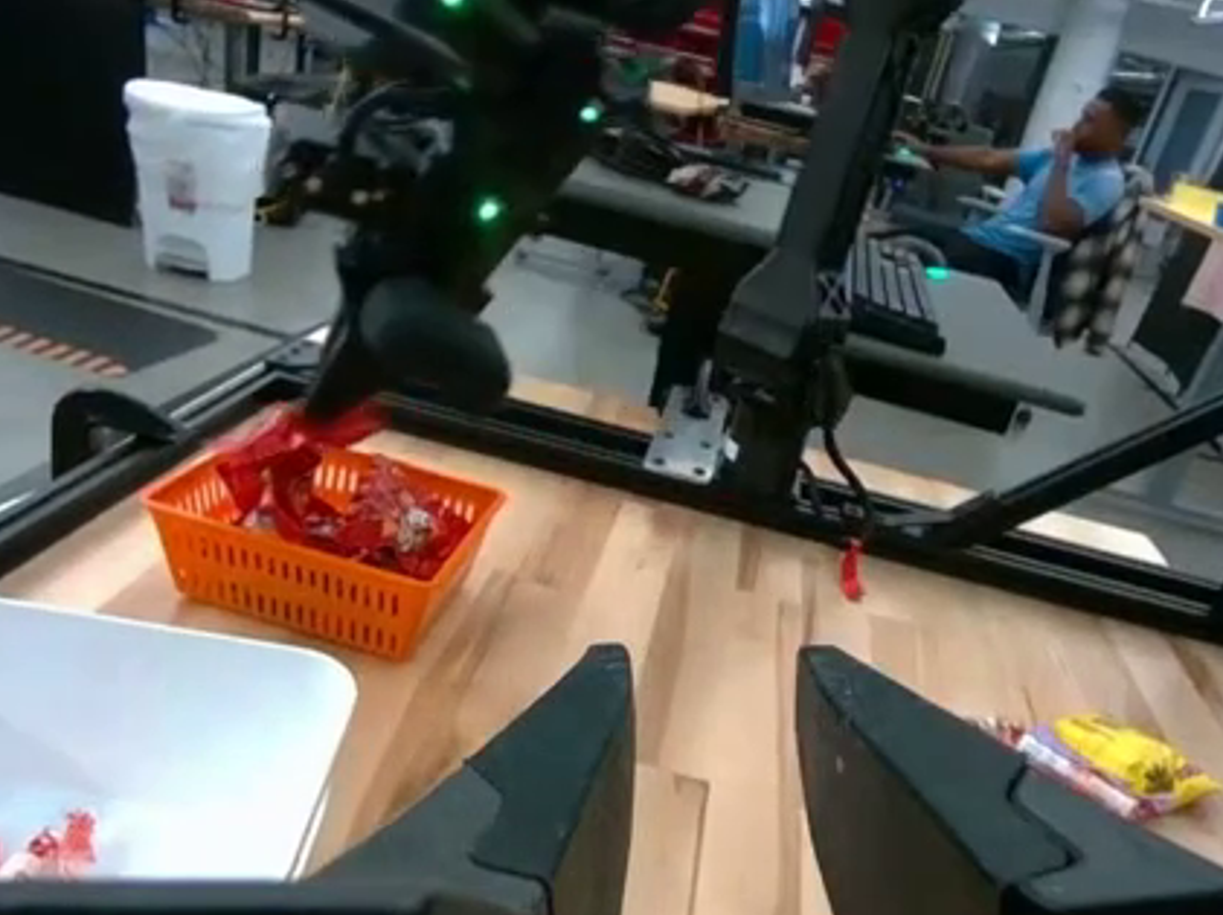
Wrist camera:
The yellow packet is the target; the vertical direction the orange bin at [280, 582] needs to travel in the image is down.
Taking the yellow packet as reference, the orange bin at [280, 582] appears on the left side in the photo.
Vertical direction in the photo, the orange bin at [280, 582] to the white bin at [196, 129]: up.
